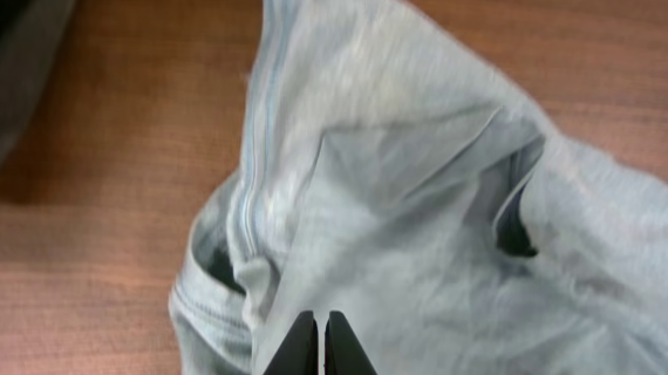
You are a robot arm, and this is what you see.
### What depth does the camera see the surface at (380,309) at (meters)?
about 0.167 m

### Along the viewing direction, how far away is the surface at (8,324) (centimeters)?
about 14.9 cm

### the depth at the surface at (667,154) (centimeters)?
about 21.2 cm

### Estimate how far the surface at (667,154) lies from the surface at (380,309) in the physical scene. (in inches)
about 7.3 in

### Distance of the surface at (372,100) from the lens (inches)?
about 6.6 in

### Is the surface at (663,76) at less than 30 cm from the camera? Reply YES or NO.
YES

